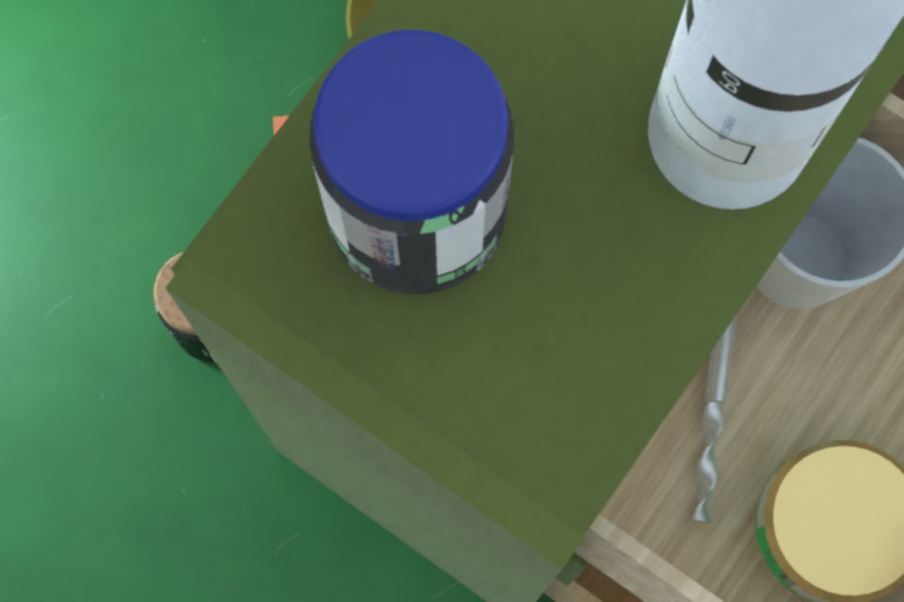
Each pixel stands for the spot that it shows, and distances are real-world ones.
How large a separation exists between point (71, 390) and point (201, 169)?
0.199m

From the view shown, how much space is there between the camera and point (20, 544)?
1.251 meters

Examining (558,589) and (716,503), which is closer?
(716,503)

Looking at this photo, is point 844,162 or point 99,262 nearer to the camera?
point 844,162

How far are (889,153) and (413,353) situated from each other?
29.1 cm

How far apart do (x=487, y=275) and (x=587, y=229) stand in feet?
0.166

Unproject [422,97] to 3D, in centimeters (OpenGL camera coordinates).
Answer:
(-1.2, 7.9, -65.4)

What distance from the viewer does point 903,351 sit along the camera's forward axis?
3.037 feet

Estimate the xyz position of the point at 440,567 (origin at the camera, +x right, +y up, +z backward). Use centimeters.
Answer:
(-0.9, -19.7, -124.3)

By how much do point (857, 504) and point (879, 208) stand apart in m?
0.155

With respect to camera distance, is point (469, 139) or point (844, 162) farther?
point (844, 162)

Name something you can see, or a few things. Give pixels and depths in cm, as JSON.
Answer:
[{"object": "can", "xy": [834, 522], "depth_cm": 86.9}, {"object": "jar", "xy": [413, 160], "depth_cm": 64.8}]

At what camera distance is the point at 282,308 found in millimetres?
765

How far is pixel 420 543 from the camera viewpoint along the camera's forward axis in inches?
45.36

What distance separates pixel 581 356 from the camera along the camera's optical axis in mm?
759

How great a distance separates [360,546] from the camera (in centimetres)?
125.0

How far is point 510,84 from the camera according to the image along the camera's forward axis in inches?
31.09

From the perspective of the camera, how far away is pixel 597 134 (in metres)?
0.784
